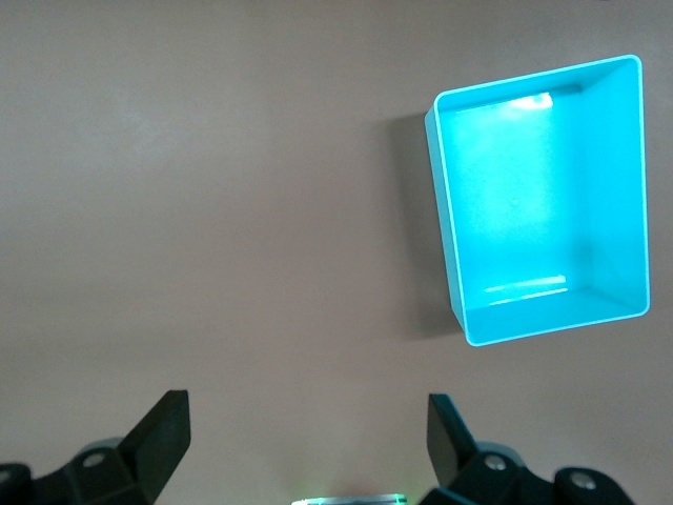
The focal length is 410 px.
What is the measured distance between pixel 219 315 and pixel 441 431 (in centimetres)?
54.1

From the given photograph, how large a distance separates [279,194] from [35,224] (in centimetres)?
36.3

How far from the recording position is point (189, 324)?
62.5 centimetres

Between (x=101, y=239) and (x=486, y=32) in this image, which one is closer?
(x=486, y=32)

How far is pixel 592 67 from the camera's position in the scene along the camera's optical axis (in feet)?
1.539

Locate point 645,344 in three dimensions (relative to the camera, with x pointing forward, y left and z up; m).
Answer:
(0.637, -0.484, -0.143)

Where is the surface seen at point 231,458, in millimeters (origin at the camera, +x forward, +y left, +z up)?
(673, 178, -339)

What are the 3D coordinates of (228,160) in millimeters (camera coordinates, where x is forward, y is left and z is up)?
(576, 156, 133)

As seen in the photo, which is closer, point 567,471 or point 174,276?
point 567,471

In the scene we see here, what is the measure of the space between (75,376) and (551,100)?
826 millimetres

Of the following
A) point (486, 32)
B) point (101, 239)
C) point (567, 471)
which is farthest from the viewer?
point (101, 239)

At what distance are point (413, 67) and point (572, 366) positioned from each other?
1.703 ft

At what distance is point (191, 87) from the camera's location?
55.5 centimetres

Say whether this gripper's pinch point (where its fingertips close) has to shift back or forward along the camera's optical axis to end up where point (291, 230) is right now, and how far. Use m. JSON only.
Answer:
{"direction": "forward", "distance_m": 0.433}

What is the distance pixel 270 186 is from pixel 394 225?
18.8 centimetres

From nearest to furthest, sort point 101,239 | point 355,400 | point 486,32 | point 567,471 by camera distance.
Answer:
point 567,471 → point 486,32 → point 101,239 → point 355,400

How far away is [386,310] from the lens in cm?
62.3

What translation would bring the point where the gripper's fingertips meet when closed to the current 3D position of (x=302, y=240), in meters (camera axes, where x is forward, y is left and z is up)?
(0.436, 0.043, 0.080)

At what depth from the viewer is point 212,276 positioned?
1.999 ft

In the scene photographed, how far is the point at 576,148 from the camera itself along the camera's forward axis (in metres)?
0.573

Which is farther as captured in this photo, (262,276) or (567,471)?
(262,276)

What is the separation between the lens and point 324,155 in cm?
57.5

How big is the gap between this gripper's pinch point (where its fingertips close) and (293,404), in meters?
0.526

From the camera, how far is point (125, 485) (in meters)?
0.096

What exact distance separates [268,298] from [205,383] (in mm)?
177

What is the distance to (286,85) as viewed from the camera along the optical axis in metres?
0.556

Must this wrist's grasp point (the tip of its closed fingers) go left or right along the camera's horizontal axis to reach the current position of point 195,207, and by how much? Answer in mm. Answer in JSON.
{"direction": "left", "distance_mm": 198}
